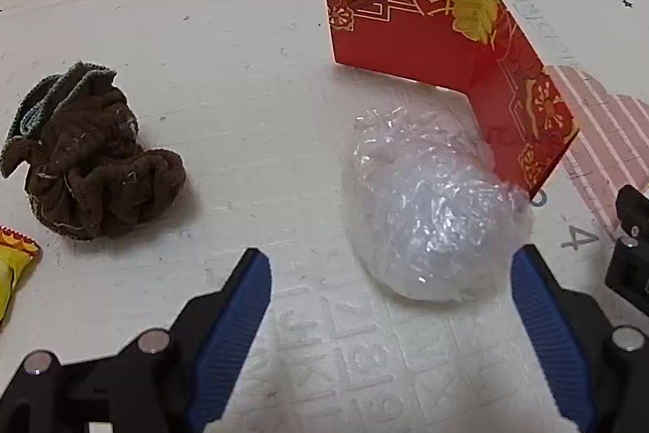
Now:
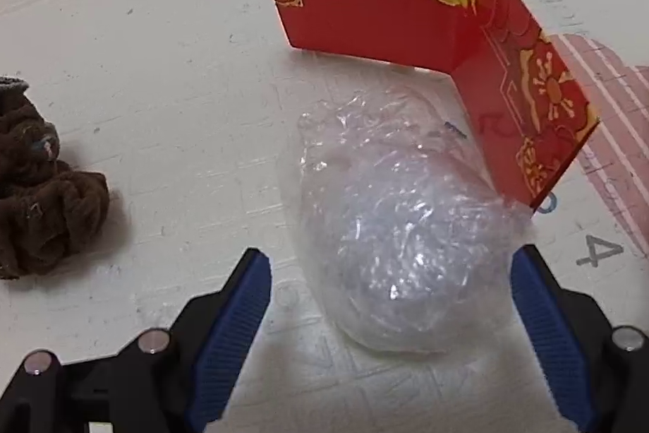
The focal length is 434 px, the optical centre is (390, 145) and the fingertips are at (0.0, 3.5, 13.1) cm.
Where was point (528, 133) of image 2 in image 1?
[529, 140]
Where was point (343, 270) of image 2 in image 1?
[391, 232]
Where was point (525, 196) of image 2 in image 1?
[524, 185]
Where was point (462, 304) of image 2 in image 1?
[477, 258]
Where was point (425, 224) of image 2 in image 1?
[453, 199]
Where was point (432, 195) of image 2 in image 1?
[458, 179]
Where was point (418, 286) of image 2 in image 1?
[447, 243]
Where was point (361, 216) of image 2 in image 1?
[406, 193]
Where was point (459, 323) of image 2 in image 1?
[475, 274]
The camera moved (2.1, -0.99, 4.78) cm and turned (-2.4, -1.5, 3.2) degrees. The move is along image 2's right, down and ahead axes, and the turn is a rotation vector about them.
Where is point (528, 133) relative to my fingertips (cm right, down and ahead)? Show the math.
In image 1: (529, 140)
Lens distortion: too large to triangulate
Depth by eye ≈ 13.6 cm
Right of the camera ≈ 4.5 cm
Down from the camera ≈ -0.4 cm
From the fingertips = (right, down, depth) − fingertips = (4.5, -0.4, 13.6) − (0.0, 3.5, 13.1) = (4.5, -3.9, 0.5) cm
If I closed now, would that point be between the fingertips? no
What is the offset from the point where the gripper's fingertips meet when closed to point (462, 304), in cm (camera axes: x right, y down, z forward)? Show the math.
In image 1: (477, 258)
Lens distortion: small
Corrected for the turn = (477, 258) rotated by (2.4, 1.5, -3.2) degrees = (494, 234)
Shift in y = 234 − 304 = -70 px
Pixels from centre = 234 − 145 = 89 px
Depth = (focal length × move down − pixels from centre × move ahead) ÷ shift = (434 × (-0.99) − 89 × 4.78) ÷ (-70) = (-429.66 − 425.42) ÷ (-70) = -855.08 ÷ (-70) = 12.2 cm
Right of the camera ≈ 2.1 cm
Down from the camera ≈ 4.8 cm
From the fingertips = (right, down, depth) − fingertips = (2.1, 4.8, 12.2) − (0.0, 3.5, 13.1) = (2.1, 1.3, -0.9) cm
If I closed now, would that point be between the fingertips? maybe
